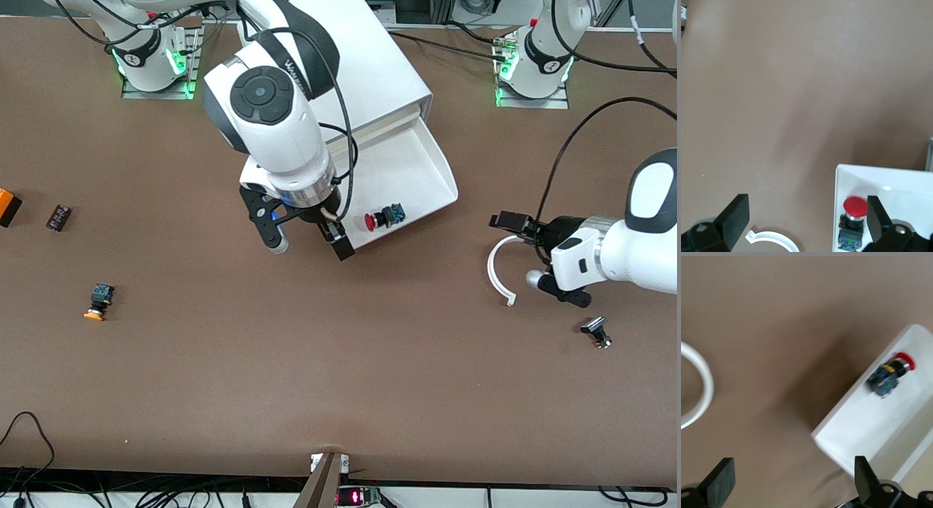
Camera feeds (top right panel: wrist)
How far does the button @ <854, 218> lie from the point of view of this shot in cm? about 28.7 centimetres
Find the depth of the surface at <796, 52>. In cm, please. about 41.6 centimetres
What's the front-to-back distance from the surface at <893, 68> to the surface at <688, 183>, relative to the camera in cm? about 19.3 centimetres
